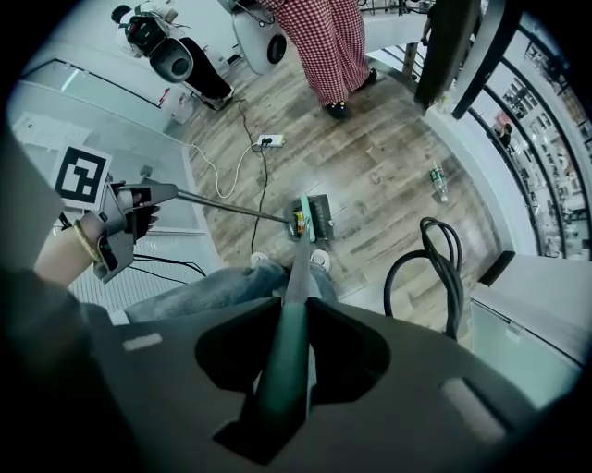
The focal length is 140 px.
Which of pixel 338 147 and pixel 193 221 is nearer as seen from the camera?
pixel 338 147

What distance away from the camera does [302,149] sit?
0.798 metres

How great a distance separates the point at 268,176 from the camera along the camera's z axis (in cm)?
87.3

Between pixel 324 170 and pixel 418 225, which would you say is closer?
pixel 418 225

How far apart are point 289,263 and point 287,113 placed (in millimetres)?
1065

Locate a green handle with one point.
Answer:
(289, 337)

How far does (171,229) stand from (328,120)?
4.120 feet

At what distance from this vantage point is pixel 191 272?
0.776 m

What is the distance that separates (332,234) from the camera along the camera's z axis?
2.375 feet

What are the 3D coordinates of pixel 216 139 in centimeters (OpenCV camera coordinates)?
(-77.2, -88.4, 110.1)

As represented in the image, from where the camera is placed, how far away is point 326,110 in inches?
29.49

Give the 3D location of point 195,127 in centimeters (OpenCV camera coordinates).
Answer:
(-129.4, -133.7, 130.2)

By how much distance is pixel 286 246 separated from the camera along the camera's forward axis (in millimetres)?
813

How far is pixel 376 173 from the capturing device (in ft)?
2.147

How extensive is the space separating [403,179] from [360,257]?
47.3 centimetres

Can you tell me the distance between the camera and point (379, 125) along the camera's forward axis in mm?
640

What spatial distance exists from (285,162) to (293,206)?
0.309m

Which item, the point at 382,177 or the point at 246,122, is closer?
the point at 382,177
